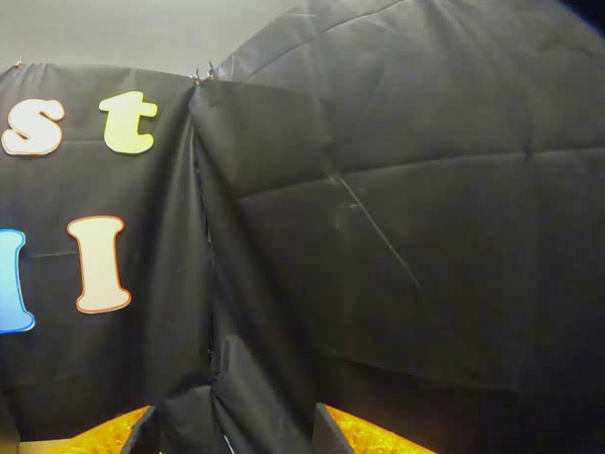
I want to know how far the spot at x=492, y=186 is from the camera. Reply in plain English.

The range from the camera to the spot at x=492, y=186 is 37.6 centimeters.

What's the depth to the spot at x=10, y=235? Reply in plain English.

The depth of the spot at x=10, y=235 is 53.0 centimeters.

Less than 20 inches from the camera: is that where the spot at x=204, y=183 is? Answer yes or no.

no

